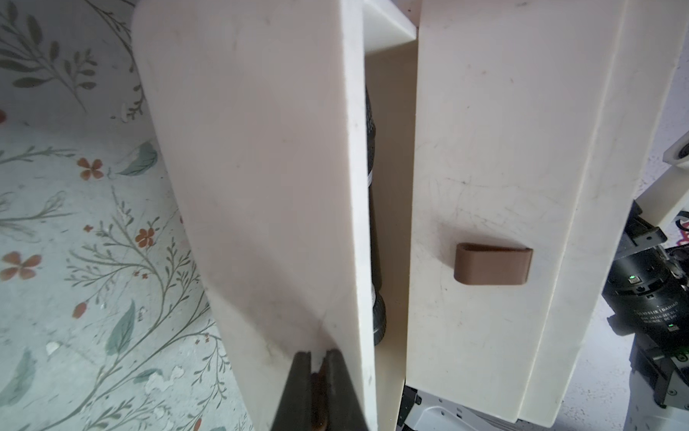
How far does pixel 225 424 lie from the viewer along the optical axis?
0.779 feet

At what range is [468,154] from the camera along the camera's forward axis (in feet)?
0.46

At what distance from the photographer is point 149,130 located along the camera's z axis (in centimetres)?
15.8

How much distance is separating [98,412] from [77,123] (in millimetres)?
161

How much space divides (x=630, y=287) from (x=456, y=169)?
0.822ft

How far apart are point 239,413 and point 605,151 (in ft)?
1.10

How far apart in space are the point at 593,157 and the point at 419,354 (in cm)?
15.5

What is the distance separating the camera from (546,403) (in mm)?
183

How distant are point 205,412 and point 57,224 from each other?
7.32 inches

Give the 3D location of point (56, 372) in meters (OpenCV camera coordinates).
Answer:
(-0.156, 0.080, 0.125)

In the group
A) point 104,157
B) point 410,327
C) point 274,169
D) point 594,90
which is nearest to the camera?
point 274,169

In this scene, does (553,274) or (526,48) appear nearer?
(526,48)

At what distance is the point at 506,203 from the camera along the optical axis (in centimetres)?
14.2

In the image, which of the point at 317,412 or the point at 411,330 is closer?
the point at 317,412

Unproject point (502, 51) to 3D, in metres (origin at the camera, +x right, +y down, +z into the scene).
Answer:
(0.068, -0.067, 0.119)

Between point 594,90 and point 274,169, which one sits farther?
point 594,90

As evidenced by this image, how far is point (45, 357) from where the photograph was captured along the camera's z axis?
0.399 feet

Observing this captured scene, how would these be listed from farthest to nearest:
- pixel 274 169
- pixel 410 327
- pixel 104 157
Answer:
1. pixel 410 327
2. pixel 104 157
3. pixel 274 169

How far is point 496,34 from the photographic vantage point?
11.7 cm

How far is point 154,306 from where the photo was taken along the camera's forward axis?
169mm

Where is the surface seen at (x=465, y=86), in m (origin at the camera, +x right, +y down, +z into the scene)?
(0.057, -0.057, 0.128)

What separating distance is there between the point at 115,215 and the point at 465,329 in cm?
23.3

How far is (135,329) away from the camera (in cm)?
16.0
